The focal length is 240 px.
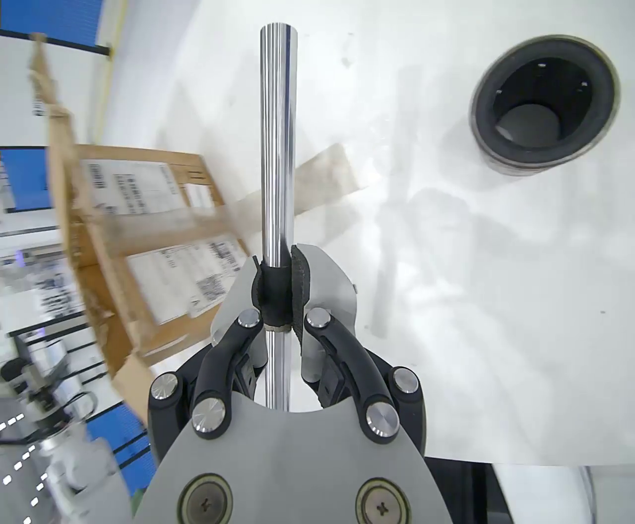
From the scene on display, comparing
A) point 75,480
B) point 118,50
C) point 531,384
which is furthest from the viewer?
point 118,50

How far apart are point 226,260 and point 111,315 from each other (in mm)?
307

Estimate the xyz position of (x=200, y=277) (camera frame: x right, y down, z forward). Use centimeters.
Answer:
(-11.3, 2.2, 27.8)

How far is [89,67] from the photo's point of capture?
225.9cm

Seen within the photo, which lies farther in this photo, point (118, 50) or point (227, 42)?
point (118, 50)

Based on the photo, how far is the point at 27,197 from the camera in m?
3.385

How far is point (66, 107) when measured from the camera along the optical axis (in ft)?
8.308

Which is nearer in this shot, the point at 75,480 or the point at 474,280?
the point at 474,280

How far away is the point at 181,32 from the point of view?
1.358 meters

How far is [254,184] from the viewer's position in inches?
11.77

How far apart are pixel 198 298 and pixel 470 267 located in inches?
10.18

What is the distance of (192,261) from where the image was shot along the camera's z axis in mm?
279

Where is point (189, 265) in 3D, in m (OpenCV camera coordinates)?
(-0.124, 0.009, 0.274)

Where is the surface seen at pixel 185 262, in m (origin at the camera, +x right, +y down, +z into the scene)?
(-0.128, 0.005, 0.272)

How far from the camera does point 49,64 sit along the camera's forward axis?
2.049 m

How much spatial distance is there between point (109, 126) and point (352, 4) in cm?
345.6

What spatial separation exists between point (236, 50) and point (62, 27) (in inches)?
120.87

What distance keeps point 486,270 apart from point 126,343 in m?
0.550

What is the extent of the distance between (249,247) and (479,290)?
0.870ft

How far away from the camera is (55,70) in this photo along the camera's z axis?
2.136m

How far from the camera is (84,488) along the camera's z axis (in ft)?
1.385

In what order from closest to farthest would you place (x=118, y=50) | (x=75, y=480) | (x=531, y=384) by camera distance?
(x=531, y=384) < (x=75, y=480) < (x=118, y=50)

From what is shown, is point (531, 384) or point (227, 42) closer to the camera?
point (531, 384)
